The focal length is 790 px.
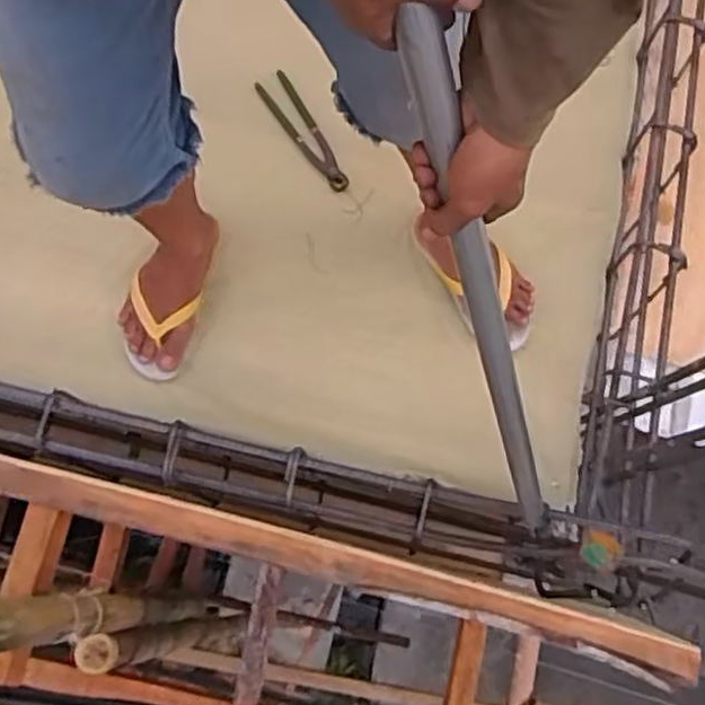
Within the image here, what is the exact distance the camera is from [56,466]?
3.469ft

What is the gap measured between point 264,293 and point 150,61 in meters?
0.525

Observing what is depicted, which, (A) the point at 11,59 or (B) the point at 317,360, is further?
(B) the point at 317,360

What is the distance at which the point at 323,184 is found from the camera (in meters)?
1.226

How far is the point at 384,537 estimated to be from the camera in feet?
3.466

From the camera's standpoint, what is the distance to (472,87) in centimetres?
50.1

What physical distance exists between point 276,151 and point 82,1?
63.9 centimetres

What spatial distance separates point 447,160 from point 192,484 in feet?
2.187

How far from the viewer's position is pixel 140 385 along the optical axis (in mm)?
1128

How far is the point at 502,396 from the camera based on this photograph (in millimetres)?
772

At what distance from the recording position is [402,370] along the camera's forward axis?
1144 millimetres

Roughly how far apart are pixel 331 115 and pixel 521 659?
65.81 inches

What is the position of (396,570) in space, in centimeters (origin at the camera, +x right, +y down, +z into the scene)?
(5.5, 27.1, 99.7)

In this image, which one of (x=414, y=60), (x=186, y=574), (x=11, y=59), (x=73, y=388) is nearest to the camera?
(x=414, y=60)

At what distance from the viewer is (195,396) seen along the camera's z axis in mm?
1128

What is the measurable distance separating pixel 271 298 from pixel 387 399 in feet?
0.756

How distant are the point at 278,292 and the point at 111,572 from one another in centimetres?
63.3

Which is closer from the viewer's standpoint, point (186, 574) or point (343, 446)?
point (343, 446)

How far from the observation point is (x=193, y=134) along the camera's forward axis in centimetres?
85.1

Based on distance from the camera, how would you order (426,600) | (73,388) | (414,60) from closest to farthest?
(414,60)
(426,600)
(73,388)

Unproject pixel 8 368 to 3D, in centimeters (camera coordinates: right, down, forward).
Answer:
(-47.0, 2.1, 110.5)

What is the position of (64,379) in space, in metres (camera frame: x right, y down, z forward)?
(-0.392, 0.036, 1.099)
